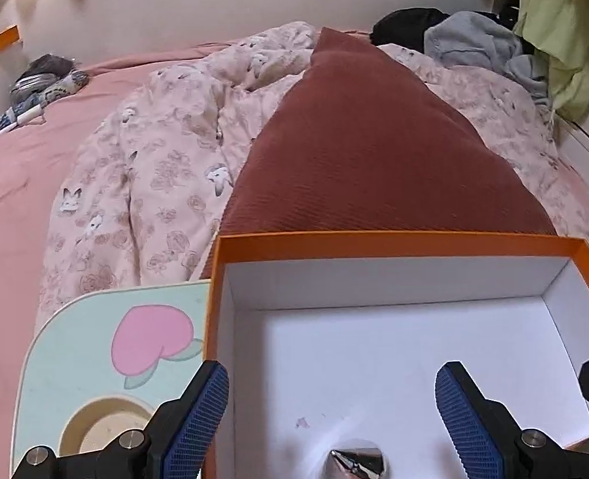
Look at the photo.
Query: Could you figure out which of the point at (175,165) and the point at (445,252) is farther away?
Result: The point at (175,165)
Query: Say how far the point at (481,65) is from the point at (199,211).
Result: 95.2 cm
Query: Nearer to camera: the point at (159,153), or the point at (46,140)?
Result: The point at (159,153)
